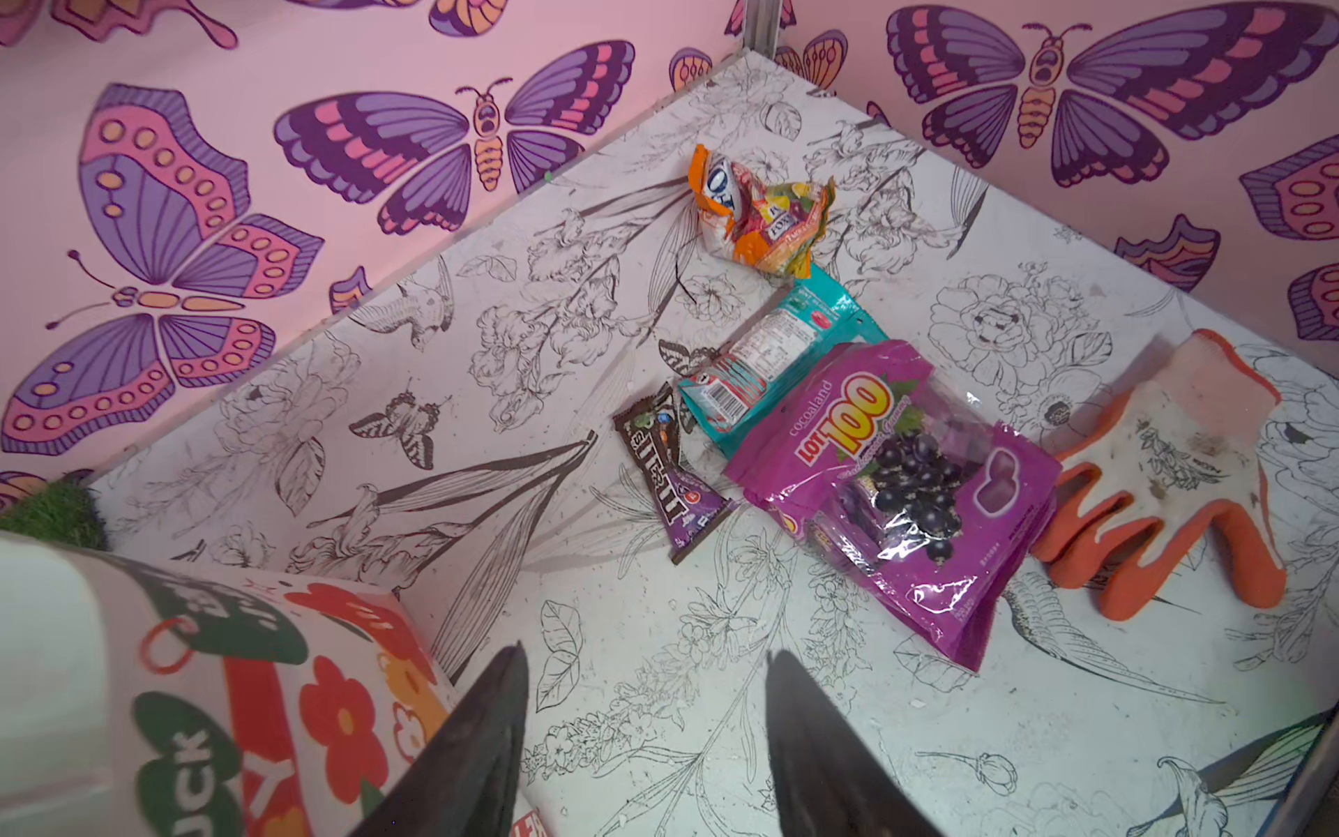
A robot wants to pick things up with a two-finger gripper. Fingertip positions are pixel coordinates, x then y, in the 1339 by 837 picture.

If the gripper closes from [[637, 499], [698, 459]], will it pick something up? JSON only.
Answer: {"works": true}

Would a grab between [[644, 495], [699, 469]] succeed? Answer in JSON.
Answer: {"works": true}

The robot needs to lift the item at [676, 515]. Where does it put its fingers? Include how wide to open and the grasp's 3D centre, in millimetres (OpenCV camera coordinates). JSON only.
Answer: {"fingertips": [[635, 491], [699, 461]], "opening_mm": 55, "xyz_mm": [16, 49, 369]}

